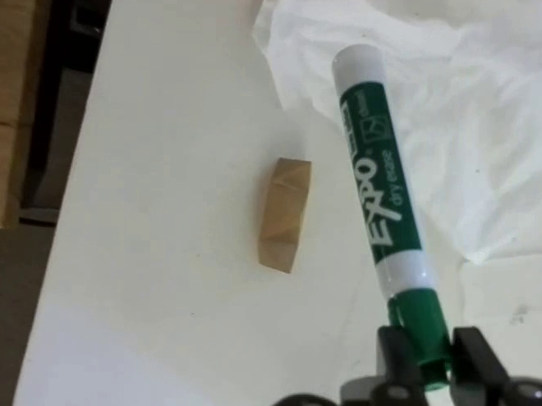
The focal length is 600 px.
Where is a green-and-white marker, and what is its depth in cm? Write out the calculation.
Location: (386, 180)
Edge pixels: (364, 223), (413, 212)
Apparent size = √((413 - 364)² + (223 - 212)²) = 50 px
Actual size ≈ 1.6 cm
Depth = focal length × actual size / apparent size = 600 × 1.6 / 50 = 19.2 cm
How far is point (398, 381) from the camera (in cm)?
13.2
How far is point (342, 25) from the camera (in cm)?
32.1
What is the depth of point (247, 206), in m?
0.35
